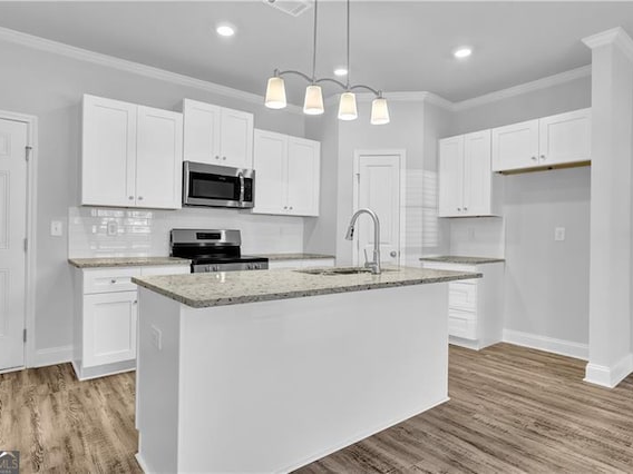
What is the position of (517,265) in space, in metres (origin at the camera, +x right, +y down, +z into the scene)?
(2.14, 0.30, 4.39)

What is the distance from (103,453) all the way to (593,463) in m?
2.50

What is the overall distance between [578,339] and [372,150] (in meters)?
2.80

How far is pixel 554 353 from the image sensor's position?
13.3ft

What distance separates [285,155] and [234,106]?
0.79 m

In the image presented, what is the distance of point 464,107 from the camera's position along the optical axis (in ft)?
16.1

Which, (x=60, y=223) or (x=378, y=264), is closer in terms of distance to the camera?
(x=378, y=264)

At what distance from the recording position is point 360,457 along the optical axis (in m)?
2.09

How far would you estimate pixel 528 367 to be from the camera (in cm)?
361

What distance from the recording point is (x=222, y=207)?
4.12 meters

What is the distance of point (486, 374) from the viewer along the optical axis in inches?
134

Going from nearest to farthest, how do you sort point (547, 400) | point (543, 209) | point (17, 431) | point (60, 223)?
1. point (17, 431)
2. point (547, 400)
3. point (60, 223)
4. point (543, 209)

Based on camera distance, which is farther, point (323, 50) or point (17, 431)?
point (323, 50)

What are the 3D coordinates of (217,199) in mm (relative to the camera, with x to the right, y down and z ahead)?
(-974, -369, 3996)

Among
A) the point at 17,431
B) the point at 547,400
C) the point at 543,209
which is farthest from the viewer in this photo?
the point at 543,209

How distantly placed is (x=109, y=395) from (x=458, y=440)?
90.1 inches

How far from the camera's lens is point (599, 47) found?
3.28 meters

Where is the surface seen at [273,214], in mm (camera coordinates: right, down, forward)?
(-483, -257, 4564)

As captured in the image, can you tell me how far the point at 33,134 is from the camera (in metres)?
3.32

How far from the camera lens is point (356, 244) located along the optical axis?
15.4 ft

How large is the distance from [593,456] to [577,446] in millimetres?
99

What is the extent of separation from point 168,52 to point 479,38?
2.64 metres

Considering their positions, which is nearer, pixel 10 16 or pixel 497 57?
pixel 10 16
